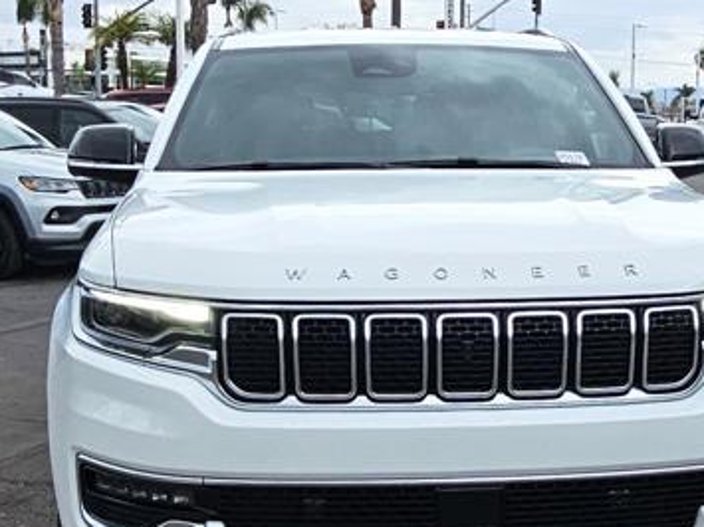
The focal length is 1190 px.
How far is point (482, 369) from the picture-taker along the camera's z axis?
2749 mm

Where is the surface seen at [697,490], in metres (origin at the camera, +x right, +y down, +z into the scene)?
(0.81, 0.54, 2.79)

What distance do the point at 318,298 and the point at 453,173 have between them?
124 cm

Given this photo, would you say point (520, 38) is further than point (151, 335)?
Yes

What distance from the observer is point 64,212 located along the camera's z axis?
11.3 metres

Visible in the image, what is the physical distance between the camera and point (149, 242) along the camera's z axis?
3000 mm

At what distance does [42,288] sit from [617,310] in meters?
8.81

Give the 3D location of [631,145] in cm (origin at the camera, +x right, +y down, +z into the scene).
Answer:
(103, -43, 433)

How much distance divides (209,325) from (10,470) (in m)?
2.91

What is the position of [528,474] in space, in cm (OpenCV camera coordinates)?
(40, 48, 269)

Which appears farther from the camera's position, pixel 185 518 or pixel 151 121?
pixel 151 121

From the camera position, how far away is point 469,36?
4.87 metres

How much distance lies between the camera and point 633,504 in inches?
109

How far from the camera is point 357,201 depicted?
10.9 ft

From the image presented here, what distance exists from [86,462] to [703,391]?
148cm

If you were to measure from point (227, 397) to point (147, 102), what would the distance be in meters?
26.9

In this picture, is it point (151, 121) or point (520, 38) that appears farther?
point (151, 121)

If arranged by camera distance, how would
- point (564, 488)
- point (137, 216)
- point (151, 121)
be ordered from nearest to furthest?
point (564, 488) < point (137, 216) < point (151, 121)

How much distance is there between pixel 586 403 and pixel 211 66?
2.40 m

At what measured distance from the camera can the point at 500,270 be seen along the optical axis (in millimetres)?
2784

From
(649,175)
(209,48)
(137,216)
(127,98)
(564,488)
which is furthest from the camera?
(127,98)

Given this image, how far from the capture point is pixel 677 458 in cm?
274

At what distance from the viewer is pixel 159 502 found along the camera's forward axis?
110 inches
